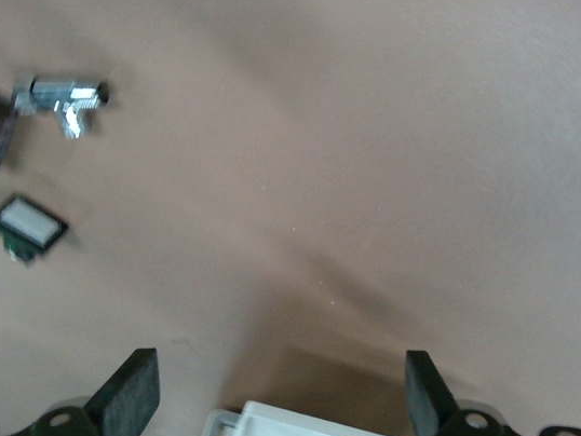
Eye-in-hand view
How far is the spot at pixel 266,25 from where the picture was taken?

254 millimetres

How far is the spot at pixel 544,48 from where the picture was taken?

235 millimetres

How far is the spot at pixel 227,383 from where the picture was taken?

471 millimetres

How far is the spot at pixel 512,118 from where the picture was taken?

261 millimetres

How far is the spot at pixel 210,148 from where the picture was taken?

307 millimetres

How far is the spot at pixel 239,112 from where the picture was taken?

289 millimetres

